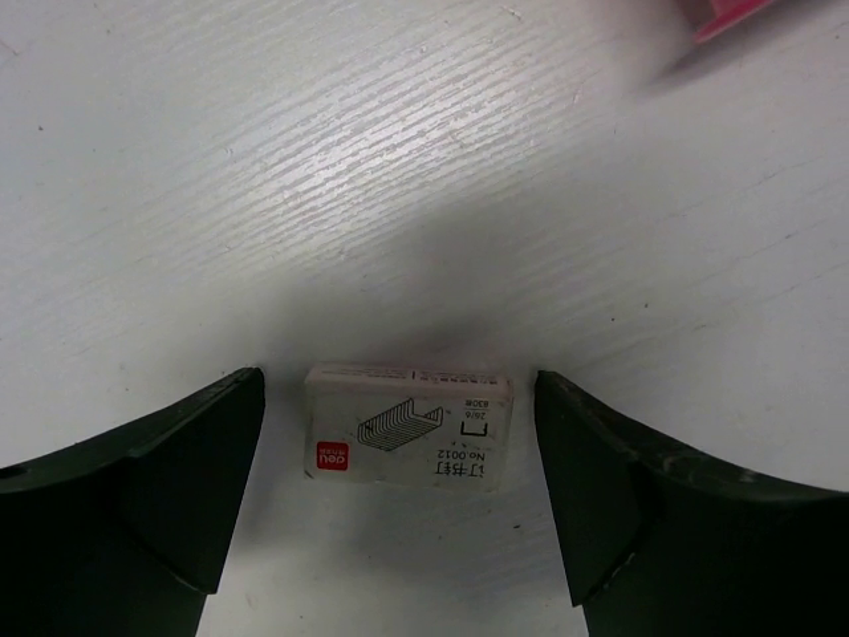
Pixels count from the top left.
At full length, the tiny white block measures close to two inches.
The estimated depth of the tiny white block from the camera is five inches.
